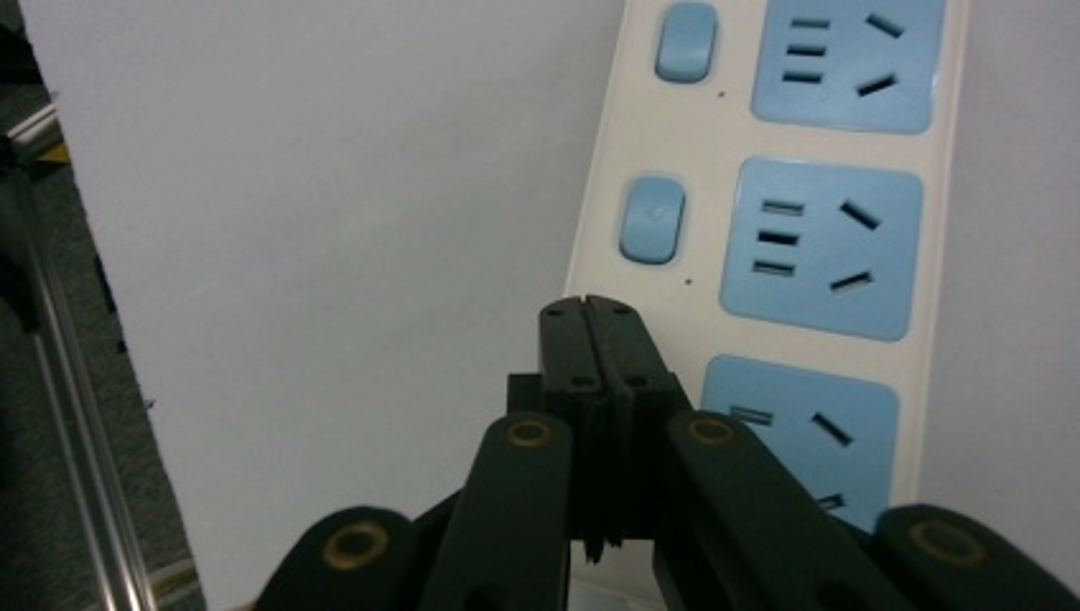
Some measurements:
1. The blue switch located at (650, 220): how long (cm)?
Based on the photo, the length of the blue switch located at (650, 220) is estimated at 1.8 cm.
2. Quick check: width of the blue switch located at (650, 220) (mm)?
The width of the blue switch located at (650, 220) is 12 mm.
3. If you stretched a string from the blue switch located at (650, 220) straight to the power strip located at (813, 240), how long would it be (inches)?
Straight-line distance, the blue switch located at (650, 220) to the power strip located at (813, 240): 1.3 in.
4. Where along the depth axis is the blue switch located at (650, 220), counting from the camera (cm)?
The blue switch located at (650, 220) lies at roughly 11.4 cm from the camera.
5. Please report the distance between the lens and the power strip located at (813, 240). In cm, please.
In camera coordinates, the power strip located at (813, 240) has a depth of 10.8 cm.
